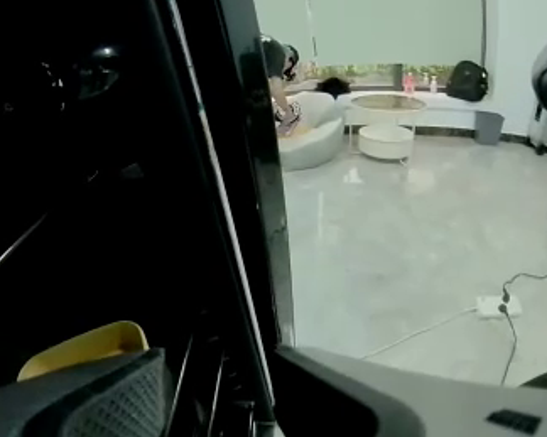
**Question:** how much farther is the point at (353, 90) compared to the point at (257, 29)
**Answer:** 2.40 m.

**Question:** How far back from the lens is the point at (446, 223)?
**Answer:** 1.43 m.

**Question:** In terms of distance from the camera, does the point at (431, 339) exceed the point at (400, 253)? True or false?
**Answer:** False.

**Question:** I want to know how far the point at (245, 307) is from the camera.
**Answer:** 0.30 m.

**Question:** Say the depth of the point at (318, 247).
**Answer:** 1.36 m.

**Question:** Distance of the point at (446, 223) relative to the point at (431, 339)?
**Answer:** 0.79 m.

